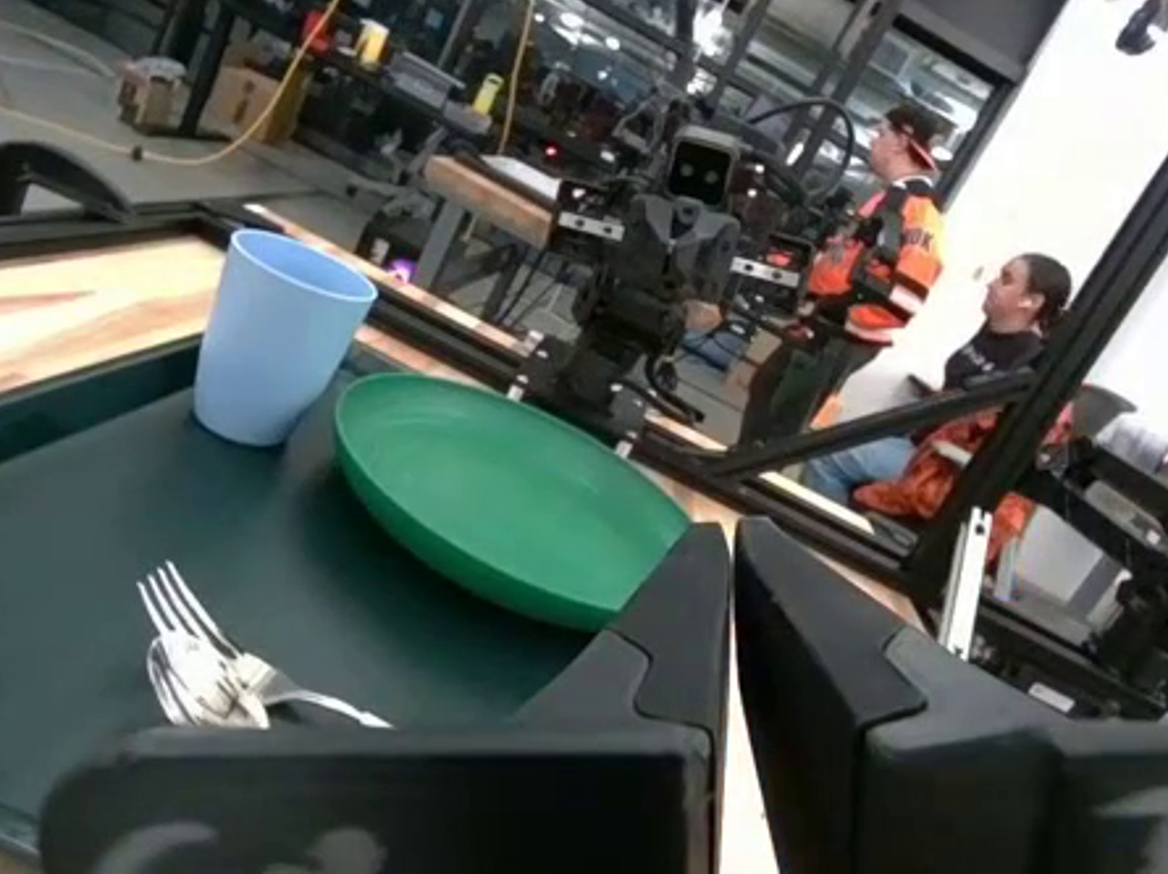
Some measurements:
To blur out the cup for privacy, which half of the image can stay sharp, left or right? -> Right.
Compared with the left side of the image, does the right side show more or less of the cup? -> Less.
